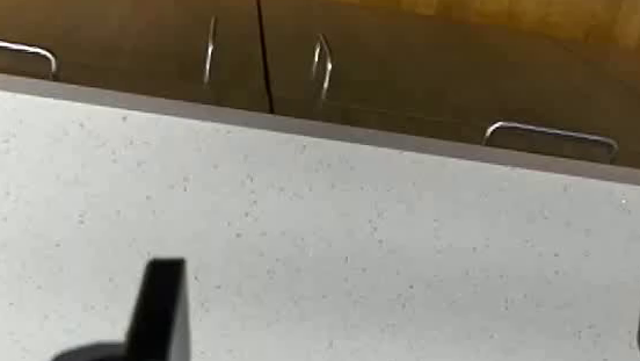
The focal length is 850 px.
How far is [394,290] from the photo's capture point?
22.48 inches

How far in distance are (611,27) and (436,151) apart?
3.785 ft

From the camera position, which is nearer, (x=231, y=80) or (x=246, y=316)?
(x=246, y=316)

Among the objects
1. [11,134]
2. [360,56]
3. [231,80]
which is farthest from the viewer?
[360,56]

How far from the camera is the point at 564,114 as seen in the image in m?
0.885

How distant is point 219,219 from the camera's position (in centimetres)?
54.1

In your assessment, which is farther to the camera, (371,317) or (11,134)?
(371,317)

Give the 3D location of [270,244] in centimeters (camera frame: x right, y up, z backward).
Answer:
(-3.3, -4.2, -55.1)

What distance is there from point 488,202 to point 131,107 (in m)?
0.234

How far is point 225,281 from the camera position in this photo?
55.8 centimetres

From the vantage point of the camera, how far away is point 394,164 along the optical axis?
537 millimetres

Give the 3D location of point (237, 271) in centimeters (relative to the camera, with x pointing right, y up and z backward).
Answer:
(-5.5, -6.0, -55.6)

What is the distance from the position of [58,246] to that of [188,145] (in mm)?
111

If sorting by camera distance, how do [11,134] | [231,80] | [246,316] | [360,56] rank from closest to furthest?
[11,134], [246,316], [231,80], [360,56]

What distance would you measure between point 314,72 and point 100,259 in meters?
0.385

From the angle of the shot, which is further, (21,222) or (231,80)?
(231,80)

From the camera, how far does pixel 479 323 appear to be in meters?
0.585

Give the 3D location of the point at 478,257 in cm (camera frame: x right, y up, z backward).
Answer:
(10.3, -5.1, -56.7)

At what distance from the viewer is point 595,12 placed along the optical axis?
1.561 meters

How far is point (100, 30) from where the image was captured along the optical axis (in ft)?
2.769

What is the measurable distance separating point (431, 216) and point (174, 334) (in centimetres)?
43.5

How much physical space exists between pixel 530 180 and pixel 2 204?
335mm

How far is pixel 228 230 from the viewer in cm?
54.5
